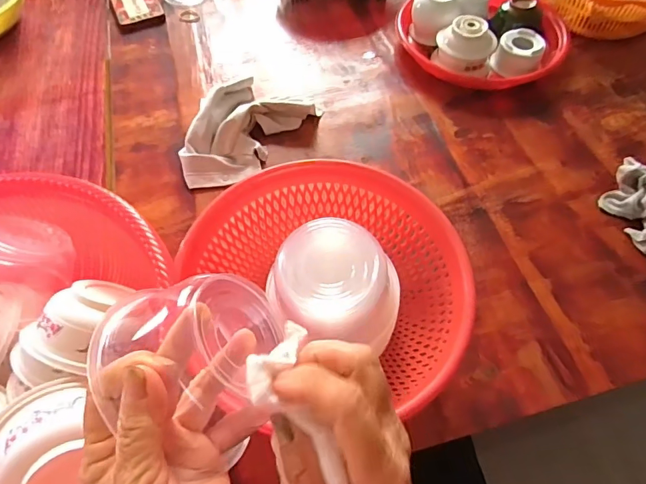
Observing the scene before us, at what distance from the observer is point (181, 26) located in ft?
2.356

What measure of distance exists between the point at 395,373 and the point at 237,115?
1.188 ft

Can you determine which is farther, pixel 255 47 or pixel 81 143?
pixel 255 47

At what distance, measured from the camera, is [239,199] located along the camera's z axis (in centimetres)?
43.9

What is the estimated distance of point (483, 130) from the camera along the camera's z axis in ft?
1.983

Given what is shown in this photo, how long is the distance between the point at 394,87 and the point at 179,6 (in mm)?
407

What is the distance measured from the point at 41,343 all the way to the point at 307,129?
1.317 feet

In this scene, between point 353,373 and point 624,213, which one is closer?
point 353,373

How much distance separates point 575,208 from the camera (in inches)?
21.25

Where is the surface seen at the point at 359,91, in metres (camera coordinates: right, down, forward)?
(0.053, -0.221, 0.644)

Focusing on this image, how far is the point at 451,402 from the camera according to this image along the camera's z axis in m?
0.434

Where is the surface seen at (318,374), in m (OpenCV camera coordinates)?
(-0.003, 0.063, 0.219)

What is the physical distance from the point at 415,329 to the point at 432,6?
19.41 inches

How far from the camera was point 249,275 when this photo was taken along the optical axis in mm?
483

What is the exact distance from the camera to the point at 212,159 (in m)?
0.559

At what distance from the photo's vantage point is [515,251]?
512mm

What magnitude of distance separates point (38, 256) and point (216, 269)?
173mm

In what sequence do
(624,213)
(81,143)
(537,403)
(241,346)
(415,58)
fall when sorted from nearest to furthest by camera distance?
1. (241,346)
2. (537,403)
3. (624,213)
4. (81,143)
5. (415,58)

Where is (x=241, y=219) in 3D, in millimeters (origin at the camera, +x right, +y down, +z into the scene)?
(-86, -25, 461)

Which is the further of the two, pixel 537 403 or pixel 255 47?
pixel 255 47

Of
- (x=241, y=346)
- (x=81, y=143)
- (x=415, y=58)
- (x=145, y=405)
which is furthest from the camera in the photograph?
(x=415, y=58)

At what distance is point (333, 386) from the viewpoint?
0.212 meters

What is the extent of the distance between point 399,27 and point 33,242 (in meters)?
0.576
